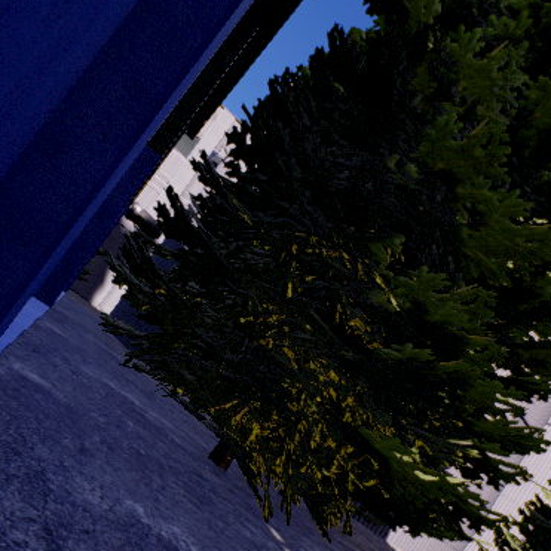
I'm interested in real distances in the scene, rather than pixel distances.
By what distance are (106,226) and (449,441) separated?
379 inches

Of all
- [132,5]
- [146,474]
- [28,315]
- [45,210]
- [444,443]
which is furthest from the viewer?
[28,315]

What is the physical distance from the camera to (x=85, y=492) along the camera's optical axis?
3.20 meters

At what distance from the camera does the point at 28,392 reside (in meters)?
4.47

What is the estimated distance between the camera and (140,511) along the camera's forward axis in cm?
355

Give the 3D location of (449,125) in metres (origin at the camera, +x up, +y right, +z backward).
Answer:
(1.69, 1.99, -6.10)

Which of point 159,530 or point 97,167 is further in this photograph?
point 159,530

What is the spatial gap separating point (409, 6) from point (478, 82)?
7.18 ft

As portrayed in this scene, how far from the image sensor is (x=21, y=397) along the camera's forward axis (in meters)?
4.20

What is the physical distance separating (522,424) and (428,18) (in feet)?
45.6

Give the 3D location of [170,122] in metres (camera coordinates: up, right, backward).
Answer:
(4.03, -2.92, -13.23)

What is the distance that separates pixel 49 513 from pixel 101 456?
1.59 m

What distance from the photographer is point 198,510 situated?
4586mm

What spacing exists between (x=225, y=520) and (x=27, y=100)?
4.38 m

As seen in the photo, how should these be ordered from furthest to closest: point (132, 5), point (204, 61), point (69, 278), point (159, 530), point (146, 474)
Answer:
1. point (69, 278)
2. point (146, 474)
3. point (204, 61)
4. point (159, 530)
5. point (132, 5)

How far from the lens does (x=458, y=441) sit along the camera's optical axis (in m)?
8.00

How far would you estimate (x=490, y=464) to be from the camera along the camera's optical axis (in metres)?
8.70

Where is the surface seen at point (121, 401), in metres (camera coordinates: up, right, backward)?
(-2.00, -2.44, -7.07)

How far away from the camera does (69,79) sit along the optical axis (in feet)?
9.57

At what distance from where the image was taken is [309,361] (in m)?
6.91

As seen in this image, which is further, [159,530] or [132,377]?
[132,377]

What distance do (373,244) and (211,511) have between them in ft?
12.4
